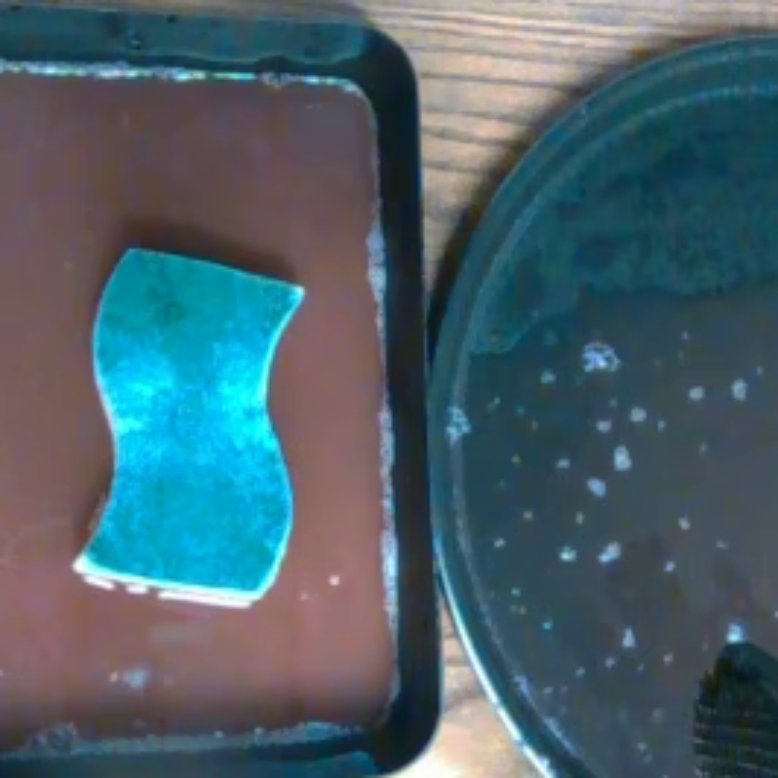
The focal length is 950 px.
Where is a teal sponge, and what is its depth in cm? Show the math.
Position in the image: (194, 422)
Edges: (182, 595), (203, 262)
Apparent span = √((203 - 182)² + (595 - 262)²) = 334 px
True span ≈ 11.8 cm
Depth = focal length × true span / apparent span = 950 × 11.8 / 334 = 33.6 cm
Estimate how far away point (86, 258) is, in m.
0.358
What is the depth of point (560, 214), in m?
0.394
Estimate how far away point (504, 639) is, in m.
0.367
